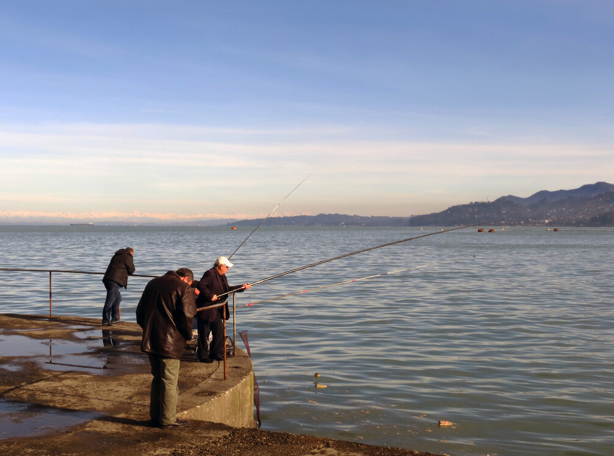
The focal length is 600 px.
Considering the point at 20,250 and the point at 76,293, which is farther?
the point at 20,250

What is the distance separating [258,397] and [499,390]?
13.5ft

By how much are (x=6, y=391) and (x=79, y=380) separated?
840mm

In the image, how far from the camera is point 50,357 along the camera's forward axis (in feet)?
29.0

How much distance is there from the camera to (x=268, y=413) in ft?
29.2

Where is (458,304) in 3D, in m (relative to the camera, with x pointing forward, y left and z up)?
(20.93, -5.29, -2.66)

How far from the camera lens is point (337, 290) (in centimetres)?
2470

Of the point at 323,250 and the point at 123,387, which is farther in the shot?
the point at 323,250

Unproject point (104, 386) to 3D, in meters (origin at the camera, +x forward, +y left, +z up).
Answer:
(7.30, 2.45, -1.92)

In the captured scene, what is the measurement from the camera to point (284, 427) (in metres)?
8.33

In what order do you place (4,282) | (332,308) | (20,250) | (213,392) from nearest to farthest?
(213,392), (332,308), (4,282), (20,250)

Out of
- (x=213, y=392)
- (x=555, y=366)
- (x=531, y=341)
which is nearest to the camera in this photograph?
(x=213, y=392)

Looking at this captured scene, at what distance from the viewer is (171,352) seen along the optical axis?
589 centimetres

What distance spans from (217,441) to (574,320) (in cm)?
1474

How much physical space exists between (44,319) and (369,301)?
39.0 ft

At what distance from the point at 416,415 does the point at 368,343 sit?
514cm

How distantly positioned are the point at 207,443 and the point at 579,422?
5857 millimetres

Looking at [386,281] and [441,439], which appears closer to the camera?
[441,439]

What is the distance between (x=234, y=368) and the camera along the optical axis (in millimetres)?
8142

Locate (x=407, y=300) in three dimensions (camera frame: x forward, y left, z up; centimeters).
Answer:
(2187, -367, -265)

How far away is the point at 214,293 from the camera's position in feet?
28.7

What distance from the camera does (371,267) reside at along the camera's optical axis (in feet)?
125

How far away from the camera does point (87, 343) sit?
985cm
